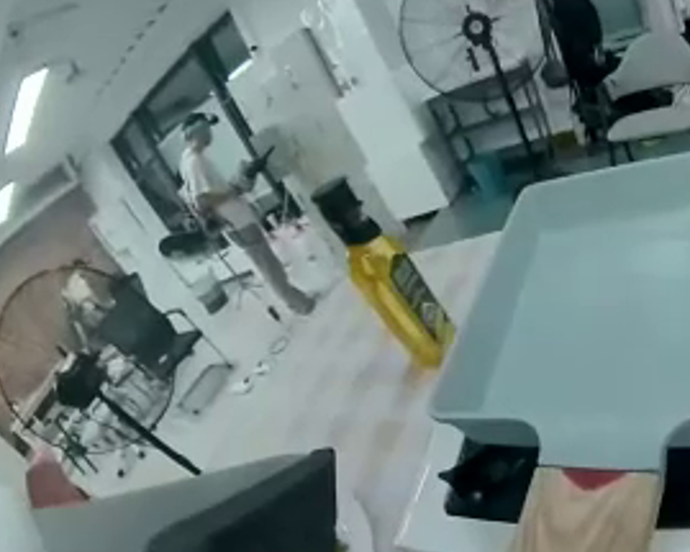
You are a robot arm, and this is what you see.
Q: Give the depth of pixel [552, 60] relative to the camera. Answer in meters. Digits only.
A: 2.21
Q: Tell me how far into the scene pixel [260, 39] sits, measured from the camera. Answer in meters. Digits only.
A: 3.45
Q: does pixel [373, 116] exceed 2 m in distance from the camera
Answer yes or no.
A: Yes
